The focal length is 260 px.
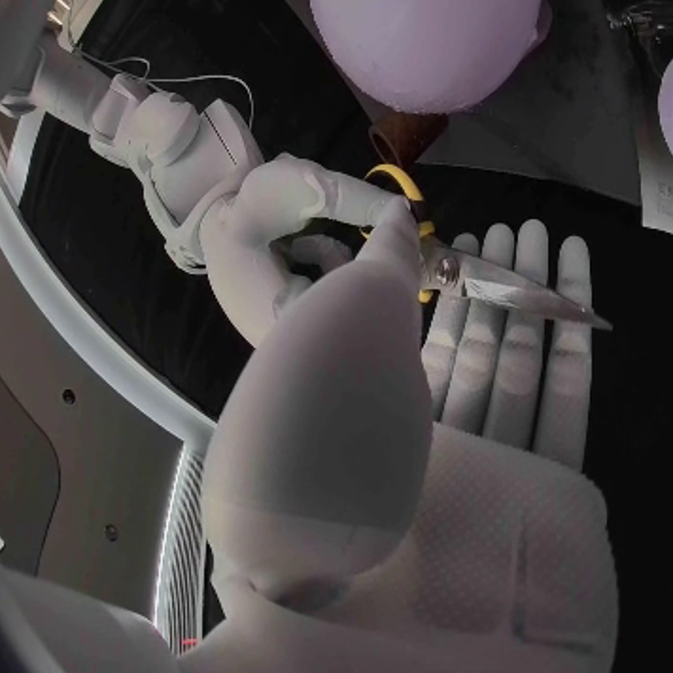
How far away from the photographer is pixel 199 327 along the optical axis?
1.338 meters

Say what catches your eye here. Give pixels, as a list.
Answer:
- blades (503, 288)

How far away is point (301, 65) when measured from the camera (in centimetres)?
87.9

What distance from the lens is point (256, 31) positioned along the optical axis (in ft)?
2.531

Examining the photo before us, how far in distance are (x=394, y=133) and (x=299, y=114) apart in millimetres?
920

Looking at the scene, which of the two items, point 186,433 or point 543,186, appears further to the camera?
point 186,433

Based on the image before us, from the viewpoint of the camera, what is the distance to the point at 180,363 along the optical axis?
4.599ft

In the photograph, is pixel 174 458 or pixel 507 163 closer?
pixel 507 163

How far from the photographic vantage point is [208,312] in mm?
1312

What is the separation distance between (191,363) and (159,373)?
0.763ft

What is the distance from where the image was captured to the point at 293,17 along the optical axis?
0.772 metres

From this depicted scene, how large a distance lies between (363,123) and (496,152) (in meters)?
1.031

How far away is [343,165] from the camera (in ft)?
3.636

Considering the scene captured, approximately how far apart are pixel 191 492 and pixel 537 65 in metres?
1.745

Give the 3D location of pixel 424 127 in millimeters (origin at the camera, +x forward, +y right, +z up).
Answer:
(303, 121, 244)

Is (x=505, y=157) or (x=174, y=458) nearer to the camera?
(x=505, y=157)

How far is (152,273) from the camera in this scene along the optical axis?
3.785 ft

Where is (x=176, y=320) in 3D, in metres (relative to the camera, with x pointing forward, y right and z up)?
(1.290, -0.887, 0.049)
